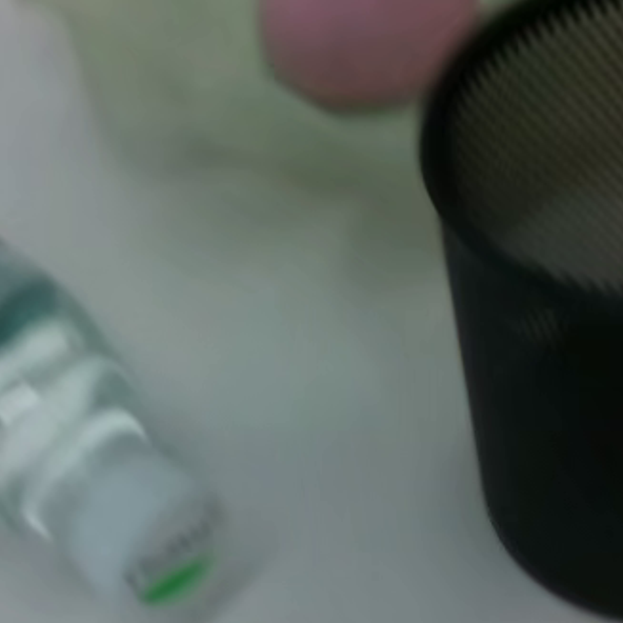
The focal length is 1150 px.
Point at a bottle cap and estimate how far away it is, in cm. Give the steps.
Location: (141, 524)
Edge pixels: (91, 480), (196, 585)
Apparent span = √((196 − 91)² + (585 − 480)²) = 148 px
Real span ≈ 3.3 cm
Distance from the camera = focal length × real span / apparent span = 1150 × 3.3 / 148 = 25.6 cm
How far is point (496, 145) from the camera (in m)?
0.218
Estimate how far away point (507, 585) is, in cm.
26.2
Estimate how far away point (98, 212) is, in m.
0.365
